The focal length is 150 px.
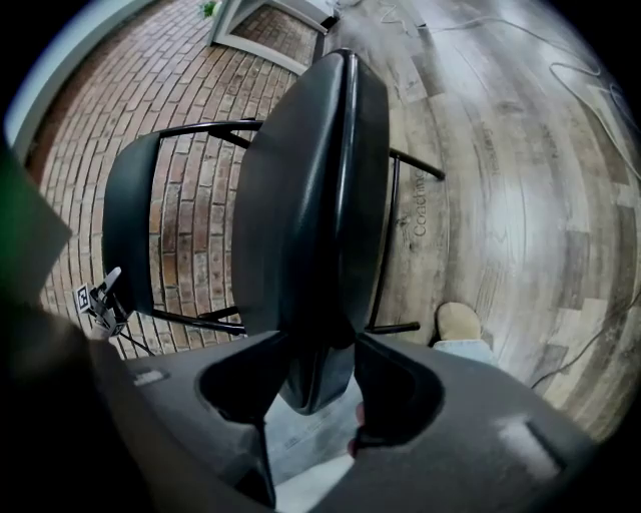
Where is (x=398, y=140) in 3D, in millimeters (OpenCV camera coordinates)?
(249, -395, 412)

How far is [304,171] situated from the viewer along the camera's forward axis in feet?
0.255

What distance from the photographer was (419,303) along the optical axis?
390 millimetres

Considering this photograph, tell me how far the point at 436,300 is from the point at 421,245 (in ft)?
0.510

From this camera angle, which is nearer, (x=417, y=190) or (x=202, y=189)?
(x=417, y=190)

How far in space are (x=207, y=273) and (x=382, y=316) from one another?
644 millimetres

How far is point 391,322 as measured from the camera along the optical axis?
455 millimetres

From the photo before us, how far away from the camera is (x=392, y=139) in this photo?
1.404 feet

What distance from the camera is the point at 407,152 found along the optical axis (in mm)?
396

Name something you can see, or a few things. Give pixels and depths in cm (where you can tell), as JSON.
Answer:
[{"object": "backrest", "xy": [131, 220]}, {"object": "shoe", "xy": [458, 324], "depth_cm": 29.6}]

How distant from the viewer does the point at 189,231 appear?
43.6 cm

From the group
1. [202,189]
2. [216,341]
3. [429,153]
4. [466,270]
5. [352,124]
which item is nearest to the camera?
[352,124]

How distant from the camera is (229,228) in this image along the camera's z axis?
1.745 feet

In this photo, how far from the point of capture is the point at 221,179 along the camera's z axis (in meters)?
0.489

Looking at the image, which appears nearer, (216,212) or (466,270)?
(466,270)

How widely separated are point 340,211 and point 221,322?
364 mm

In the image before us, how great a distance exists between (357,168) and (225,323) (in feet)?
1.227

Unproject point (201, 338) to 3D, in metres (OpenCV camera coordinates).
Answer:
(-0.484, 0.319, 0.469)
